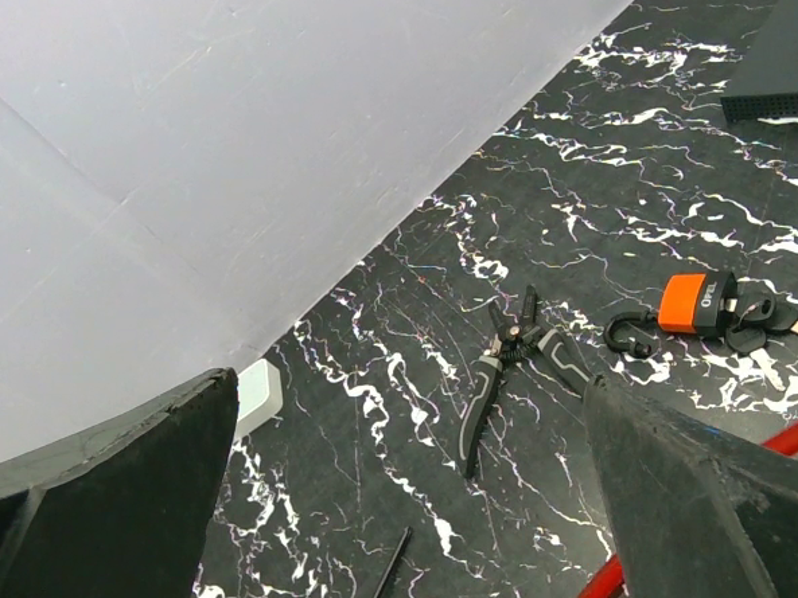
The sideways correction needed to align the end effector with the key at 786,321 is 24 cm to the right.
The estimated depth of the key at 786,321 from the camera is 37 cm.
